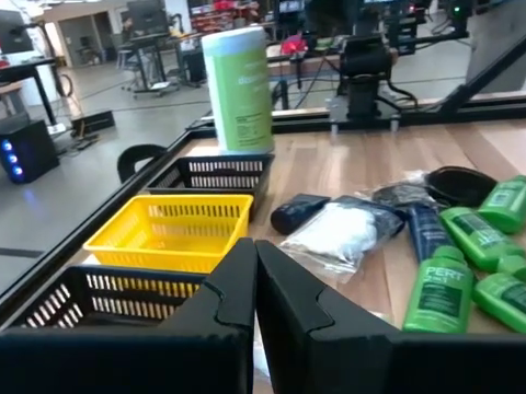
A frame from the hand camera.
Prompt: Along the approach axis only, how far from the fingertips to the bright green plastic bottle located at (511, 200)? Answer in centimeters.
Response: 24.0 cm.

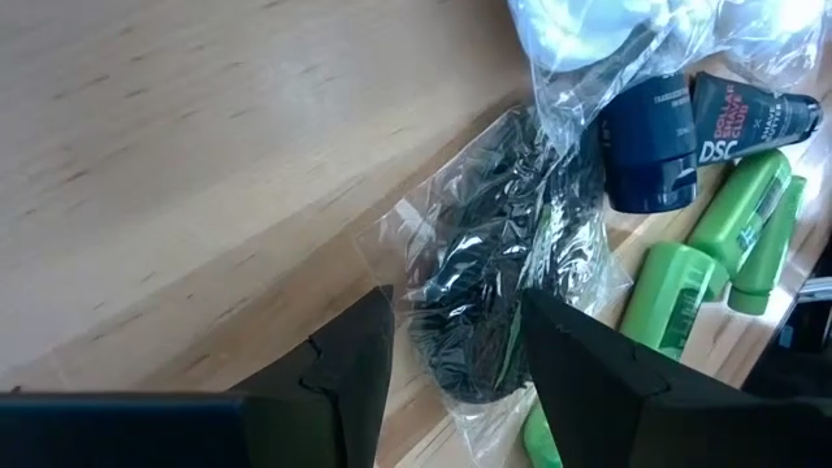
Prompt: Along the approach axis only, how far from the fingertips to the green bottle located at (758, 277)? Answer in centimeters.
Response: 15.8 cm.

